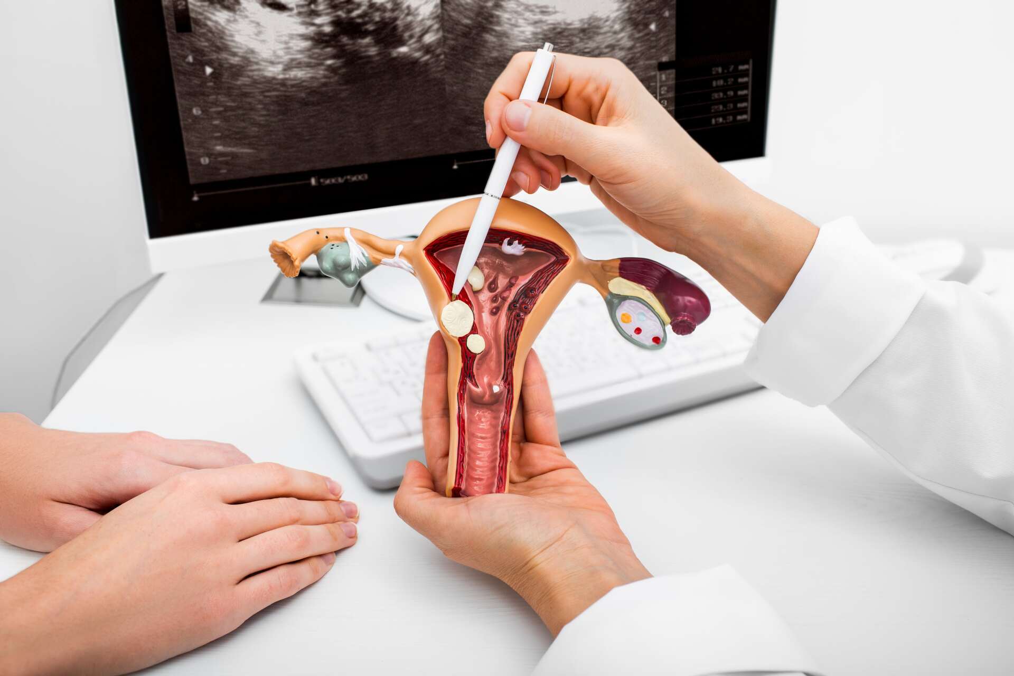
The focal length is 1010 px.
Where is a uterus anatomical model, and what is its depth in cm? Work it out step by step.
Pixel: (501, 311)
Opposite edges: (282, 272), (693, 329)
Span in pixels = sqrt((693 - 282)**2 + (329 - 272)**2) = 415 px
Actual span ~ 21.2 cm
Depth = focal length * actual span / span in pixels = 1010 * 21.2 / 415 = 51.6 cm
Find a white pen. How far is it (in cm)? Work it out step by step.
Pixel: (500, 175)
Opposite edges: (453, 296), (548, 45)
Span in pixels = sqrt((548 - 453)**2 + (296 - 45)**2) = 268 px
Actual span ~ 13.5 cm
Depth = focal length * actual span / span in pixels = 1010 * 13.5 / 268 = 50.9 cm
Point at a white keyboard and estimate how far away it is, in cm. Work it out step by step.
Pixel: (569, 362)
Opposite edges: (326, 413), (959, 265)
Span in pixels = sqrt((959 - 326)**2 + (413 - 265)**2) = 650 px
Actual span ~ 39.4 cm
Depth = focal length * actual span / span in pixels = 1010 * 39.4 / 650 = 61.2 cm
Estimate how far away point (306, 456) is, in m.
0.58
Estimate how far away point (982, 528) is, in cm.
51.7
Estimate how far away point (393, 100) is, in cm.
66.3
